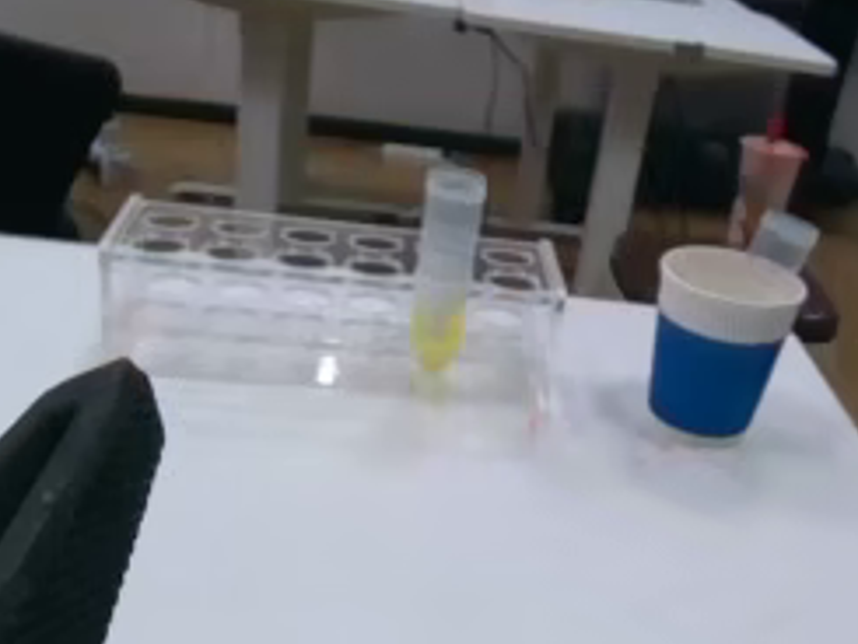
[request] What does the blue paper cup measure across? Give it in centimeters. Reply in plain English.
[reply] 6.3 cm or so.
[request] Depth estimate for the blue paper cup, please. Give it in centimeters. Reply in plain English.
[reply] About 56.9 cm from the camera.
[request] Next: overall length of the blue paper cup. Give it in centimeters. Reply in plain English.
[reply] About 10.0 cm.
